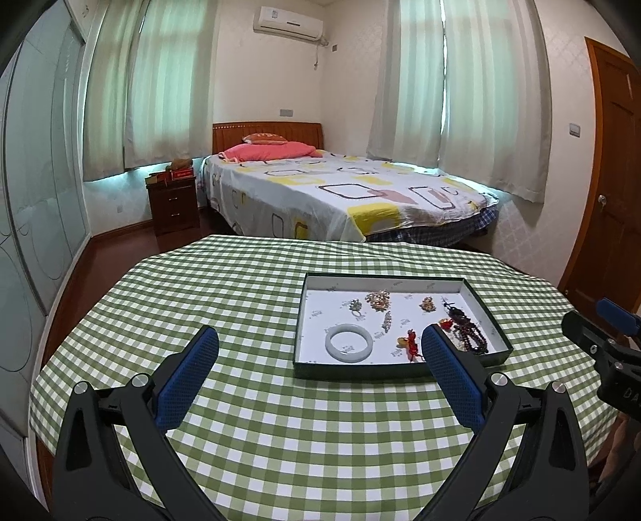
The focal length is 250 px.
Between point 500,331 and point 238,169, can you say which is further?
point 238,169

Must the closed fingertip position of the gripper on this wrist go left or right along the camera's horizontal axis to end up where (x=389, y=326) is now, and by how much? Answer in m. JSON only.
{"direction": "right", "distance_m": 0.111}

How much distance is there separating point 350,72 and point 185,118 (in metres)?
1.82

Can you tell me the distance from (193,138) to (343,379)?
245.2 cm

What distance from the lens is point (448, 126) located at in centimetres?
153.2

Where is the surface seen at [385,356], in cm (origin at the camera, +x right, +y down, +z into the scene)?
(9.1, 13.9, 32.4)

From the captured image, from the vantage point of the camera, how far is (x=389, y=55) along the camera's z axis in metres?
1.63

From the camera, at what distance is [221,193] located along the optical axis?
163.4cm

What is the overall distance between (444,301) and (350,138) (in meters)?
2.51

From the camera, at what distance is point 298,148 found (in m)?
2.23

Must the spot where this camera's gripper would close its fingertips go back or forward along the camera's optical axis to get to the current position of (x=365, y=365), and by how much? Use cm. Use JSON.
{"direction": "forward", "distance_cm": 13.9}

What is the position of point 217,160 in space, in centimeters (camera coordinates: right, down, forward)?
(-91.2, -85.7, 191.9)

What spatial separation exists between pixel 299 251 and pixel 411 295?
0.939 feet

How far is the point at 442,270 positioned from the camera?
1.769ft

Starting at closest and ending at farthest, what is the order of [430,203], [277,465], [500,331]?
[277,465] → [500,331] → [430,203]

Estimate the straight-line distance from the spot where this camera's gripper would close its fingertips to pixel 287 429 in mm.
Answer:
184

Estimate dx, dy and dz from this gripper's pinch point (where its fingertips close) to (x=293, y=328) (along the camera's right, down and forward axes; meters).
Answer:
(-0.043, 0.074, 0.243)

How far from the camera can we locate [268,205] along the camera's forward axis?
1053 mm

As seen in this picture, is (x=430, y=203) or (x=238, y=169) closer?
(x=430, y=203)

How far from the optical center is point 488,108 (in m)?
1.19

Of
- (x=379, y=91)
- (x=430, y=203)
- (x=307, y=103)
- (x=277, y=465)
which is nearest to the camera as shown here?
(x=277, y=465)

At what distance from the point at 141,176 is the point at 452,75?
284.4 centimetres

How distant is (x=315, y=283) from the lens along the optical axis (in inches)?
18.17

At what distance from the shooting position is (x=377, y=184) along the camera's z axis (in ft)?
3.68

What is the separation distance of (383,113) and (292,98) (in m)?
1.19

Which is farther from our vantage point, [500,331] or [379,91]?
[379,91]

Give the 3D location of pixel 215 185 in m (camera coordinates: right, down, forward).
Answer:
(-0.830, -0.574, 1.757)
